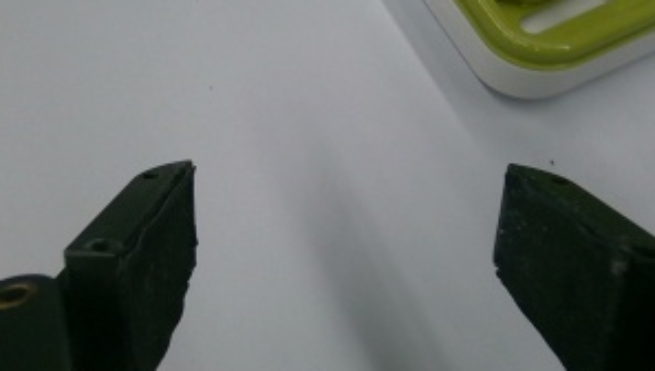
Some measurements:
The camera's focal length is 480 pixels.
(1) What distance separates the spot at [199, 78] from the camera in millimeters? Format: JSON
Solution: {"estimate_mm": 207}
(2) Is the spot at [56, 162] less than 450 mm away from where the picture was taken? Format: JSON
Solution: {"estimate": true}
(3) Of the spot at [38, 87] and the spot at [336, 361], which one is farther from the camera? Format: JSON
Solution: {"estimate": "spot at [38, 87]"}
